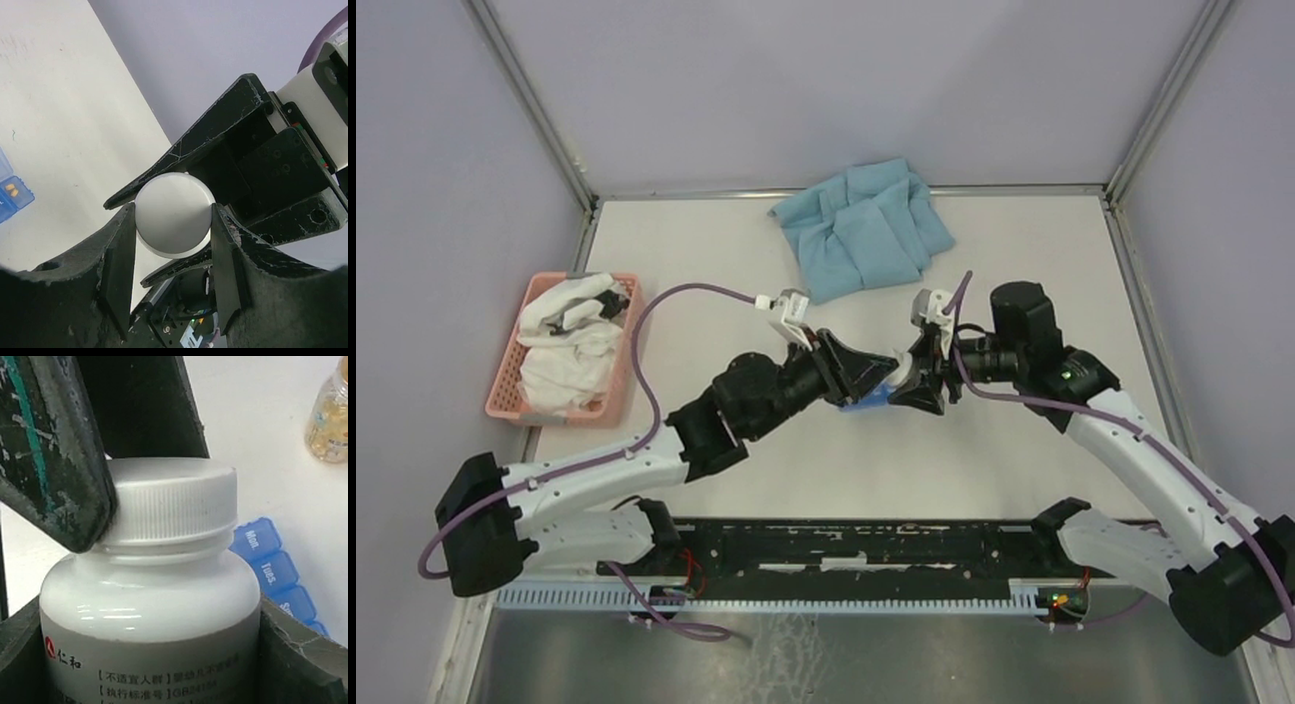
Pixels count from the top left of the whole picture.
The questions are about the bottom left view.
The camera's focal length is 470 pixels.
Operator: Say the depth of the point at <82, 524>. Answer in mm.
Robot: 82
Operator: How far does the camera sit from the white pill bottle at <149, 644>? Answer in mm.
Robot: 86
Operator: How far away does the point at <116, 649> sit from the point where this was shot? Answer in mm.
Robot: 87
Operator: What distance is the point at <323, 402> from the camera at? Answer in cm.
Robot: 34.7
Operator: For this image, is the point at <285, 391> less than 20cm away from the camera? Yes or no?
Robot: no
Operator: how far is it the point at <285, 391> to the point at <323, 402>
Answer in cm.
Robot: 7.9
